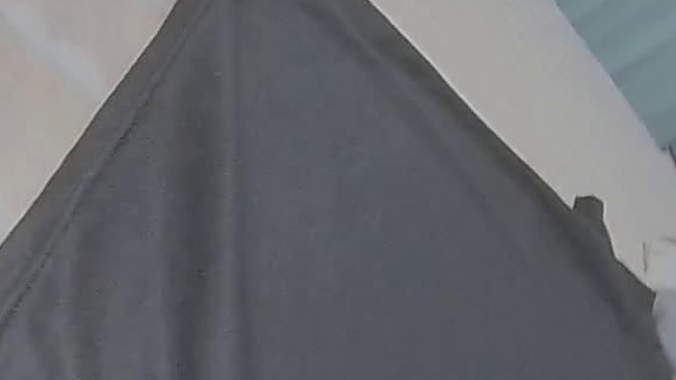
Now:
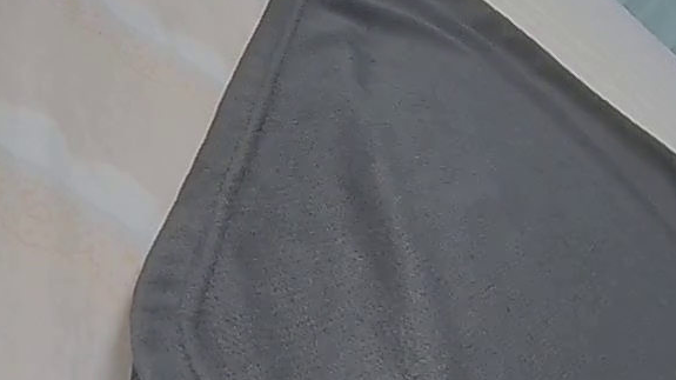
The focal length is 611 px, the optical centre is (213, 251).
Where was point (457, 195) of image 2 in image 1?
[283, 209]
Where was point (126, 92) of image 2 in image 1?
[0, 95]
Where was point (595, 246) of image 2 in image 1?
[419, 265]
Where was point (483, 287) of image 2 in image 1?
[280, 292]
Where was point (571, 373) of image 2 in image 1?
[348, 374]
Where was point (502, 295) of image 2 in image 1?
[297, 300]
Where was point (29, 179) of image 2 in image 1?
out of view
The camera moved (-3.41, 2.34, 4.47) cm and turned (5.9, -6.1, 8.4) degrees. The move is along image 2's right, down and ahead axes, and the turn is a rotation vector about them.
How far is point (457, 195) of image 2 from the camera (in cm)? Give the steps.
Match in image 1: (283, 209)
Lens distortion: too large to triangulate
Estimated depth: about 22.2 cm
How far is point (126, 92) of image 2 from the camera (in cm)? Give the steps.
Match in image 1: (0, 95)
Lens distortion: too large to triangulate
Estimated depth: about 17.7 cm
